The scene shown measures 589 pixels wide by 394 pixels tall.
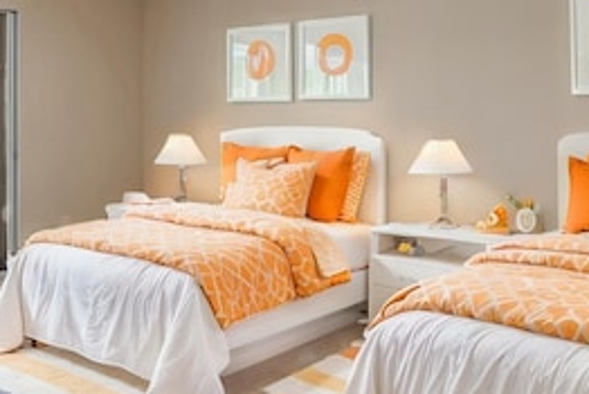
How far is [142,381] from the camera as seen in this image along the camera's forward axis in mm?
3516

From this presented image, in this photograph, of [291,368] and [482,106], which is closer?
[291,368]

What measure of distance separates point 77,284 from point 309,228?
1.30 metres

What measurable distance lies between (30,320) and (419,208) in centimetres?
254

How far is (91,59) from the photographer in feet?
19.0

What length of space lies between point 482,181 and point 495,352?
7.85ft

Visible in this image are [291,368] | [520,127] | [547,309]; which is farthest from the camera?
[520,127]

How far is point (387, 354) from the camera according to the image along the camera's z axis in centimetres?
259

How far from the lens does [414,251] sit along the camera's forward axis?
4.54 metres

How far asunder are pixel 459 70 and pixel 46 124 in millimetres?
3105

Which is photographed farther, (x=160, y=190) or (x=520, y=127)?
(x=160, y=190)

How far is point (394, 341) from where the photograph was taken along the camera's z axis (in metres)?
2.58

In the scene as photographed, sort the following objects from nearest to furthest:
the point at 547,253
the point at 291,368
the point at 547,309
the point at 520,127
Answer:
1. the point at 547,309
2. the point at 547,253
3. the point at 291,368
4. the point at 520,127

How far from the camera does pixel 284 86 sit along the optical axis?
5.43 metres

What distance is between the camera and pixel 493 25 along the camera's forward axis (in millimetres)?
4527

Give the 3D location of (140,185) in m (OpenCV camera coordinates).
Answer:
(-1.39, -0.11, 6.40)

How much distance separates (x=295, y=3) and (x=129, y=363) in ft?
9.96

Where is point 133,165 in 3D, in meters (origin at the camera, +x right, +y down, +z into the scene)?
(-1.43, -0.28, 6.30)

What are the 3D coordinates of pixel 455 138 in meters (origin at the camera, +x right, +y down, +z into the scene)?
(1.01, -0.39, 4.73)

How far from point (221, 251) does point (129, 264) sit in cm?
45

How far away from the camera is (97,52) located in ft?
19.2

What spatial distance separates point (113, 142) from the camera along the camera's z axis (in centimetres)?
608

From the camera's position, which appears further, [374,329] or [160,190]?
[160,190]
